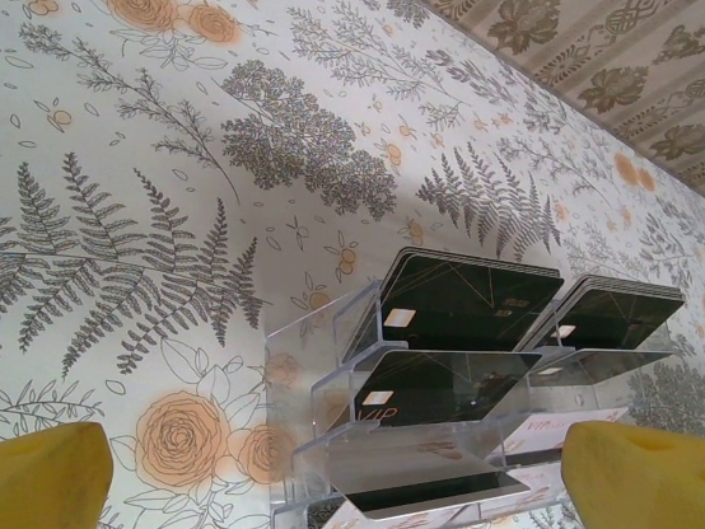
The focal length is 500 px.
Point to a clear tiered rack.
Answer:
[314,335]

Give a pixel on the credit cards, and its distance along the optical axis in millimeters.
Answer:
(468, 299), 192 millimeters

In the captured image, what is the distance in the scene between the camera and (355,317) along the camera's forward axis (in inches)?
7.29

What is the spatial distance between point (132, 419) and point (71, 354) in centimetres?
3.7

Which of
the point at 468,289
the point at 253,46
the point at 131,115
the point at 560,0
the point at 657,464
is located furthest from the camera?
the point at 560,0

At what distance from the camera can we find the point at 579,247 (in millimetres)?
440

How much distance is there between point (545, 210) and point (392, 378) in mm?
302

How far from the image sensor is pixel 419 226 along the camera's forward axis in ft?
1.109

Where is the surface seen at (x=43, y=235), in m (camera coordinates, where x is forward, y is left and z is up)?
(0.211, 0.134, 0.012)

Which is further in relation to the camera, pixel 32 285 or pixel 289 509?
pixel 289 509

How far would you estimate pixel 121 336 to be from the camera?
21.5 centimetres

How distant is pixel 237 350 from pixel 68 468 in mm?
160

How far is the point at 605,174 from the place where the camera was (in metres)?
0.514

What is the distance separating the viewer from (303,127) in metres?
0.312

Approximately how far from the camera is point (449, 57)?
0.430 meters

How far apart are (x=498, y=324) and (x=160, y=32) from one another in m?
0.242

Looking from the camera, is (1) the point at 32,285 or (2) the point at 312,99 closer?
(1) the point at 32,285

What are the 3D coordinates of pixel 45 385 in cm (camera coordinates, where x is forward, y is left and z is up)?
(19.3, 12.2, -4.8)

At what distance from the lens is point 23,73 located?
229 millimetres
